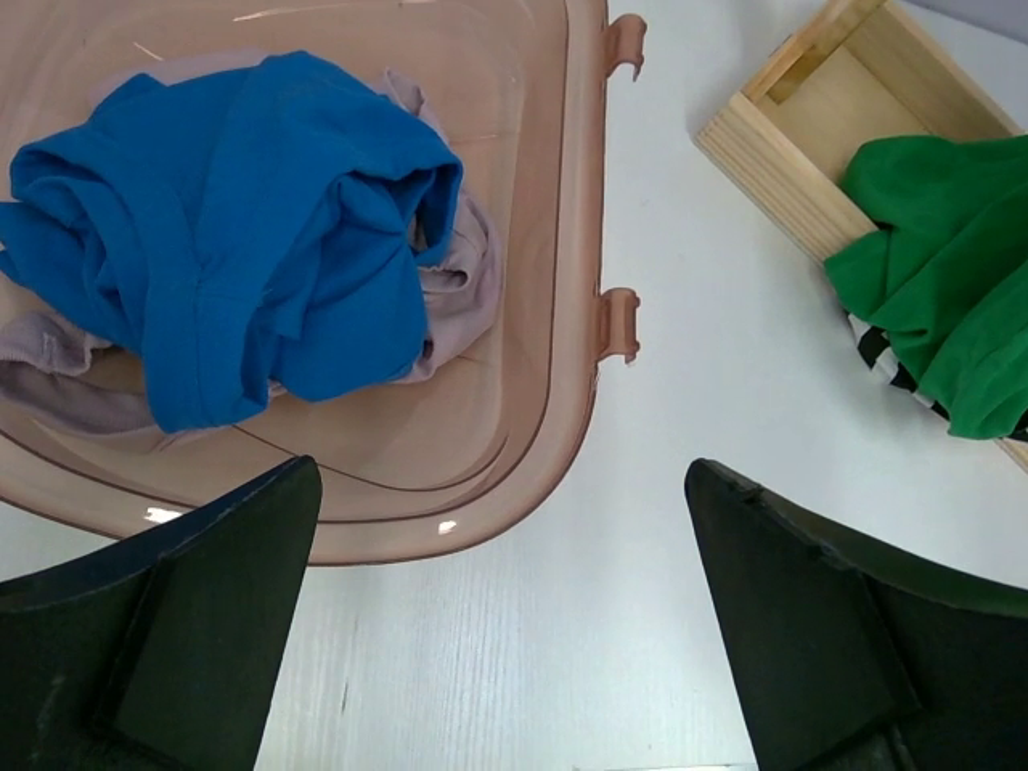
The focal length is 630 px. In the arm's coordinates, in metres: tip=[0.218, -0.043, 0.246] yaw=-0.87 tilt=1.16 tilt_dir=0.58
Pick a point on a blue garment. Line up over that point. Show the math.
Blue garment: at (216, 225)
Spot straight below the gripper: (420, 518)
Offset right in the picture ≈ -0.100 m
Offset up in the picture ≈ 0.125 m
Picture right, in the arm's axes = (cos(yaw), sin(yaw)) = (cos(-0.87), sin(-0.87)) = (0.645, -0.764)
Picture up, in the arm's axes = (-sin(yaw), cos(yaw)) = (0.764, 0.645)
Move = offset right × picture right + offset up × picture up = -0.100 × (0.645, -0.764) + 0.125 × (0.764, 0.645) = (0.031, 0.157) m
Target = tip + move = (0.218, -0.043) + (0.031, 0.157) = (0.249, 0.114) m
Distance to move = √(0.031² + 0.157²) = 0.160 m
Lined up before moving (within 0.02 m)? 0.160 ≥ 0.02, so no
